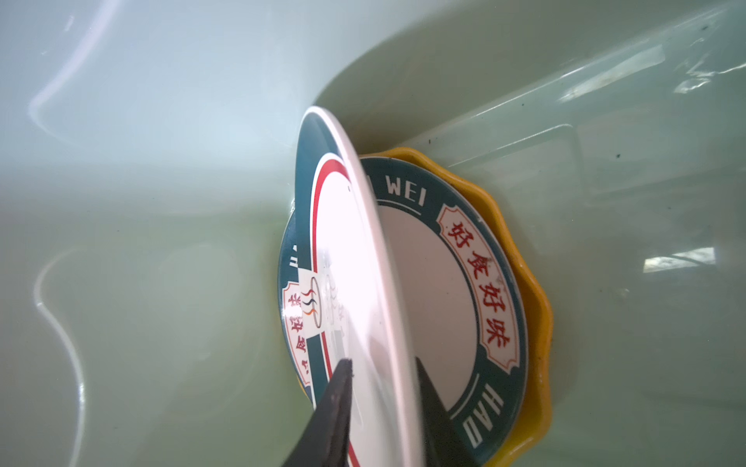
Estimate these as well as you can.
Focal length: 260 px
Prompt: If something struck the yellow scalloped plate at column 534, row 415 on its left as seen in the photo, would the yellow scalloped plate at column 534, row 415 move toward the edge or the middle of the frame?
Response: The edge

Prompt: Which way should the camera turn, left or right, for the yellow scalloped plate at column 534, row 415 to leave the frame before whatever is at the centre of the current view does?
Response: Left

